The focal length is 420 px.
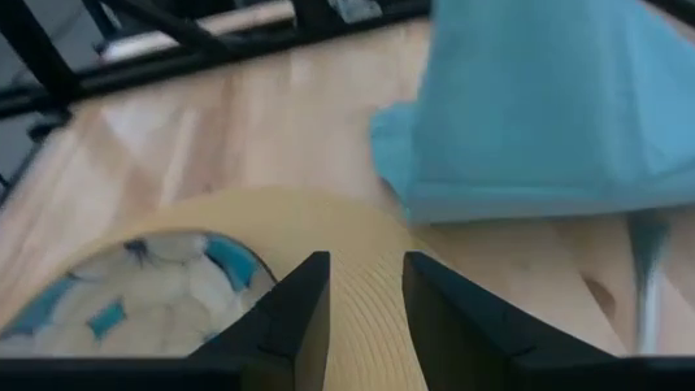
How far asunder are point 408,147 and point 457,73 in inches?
4.47

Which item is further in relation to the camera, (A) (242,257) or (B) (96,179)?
(B) (96,179)

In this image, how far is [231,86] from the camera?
0.517 m

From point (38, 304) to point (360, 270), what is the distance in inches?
9.08

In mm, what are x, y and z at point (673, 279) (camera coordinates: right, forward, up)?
(190, 254, -49)

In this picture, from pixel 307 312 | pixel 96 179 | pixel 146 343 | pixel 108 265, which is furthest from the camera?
pixel 96 179

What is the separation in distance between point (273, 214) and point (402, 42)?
0.962 feet

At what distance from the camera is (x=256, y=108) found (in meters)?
0.469

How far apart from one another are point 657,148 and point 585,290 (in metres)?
0.090

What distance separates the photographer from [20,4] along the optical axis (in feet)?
1.574

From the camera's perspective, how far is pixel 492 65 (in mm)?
252

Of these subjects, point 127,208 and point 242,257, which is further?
point 127,208

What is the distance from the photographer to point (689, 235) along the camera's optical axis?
0.271 m

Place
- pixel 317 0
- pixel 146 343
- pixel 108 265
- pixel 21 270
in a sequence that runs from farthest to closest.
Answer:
1. pixel 317 0
2. pixel 21 270
3. pixel 108 265
4. pixel 146 343

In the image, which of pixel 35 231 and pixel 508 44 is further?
pixel 35 231

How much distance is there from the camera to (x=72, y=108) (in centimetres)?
55.6

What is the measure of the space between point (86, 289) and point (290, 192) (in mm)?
171

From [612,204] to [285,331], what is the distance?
0.788ft

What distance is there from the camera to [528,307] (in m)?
0.255

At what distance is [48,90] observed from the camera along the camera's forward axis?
1.784 feet

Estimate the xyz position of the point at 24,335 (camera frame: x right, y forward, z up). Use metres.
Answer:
(-0.221, 0.272, -0.096)

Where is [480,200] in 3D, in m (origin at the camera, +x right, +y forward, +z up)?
(0.083, 0.270, -0.003)

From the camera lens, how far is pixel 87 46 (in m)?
2.730
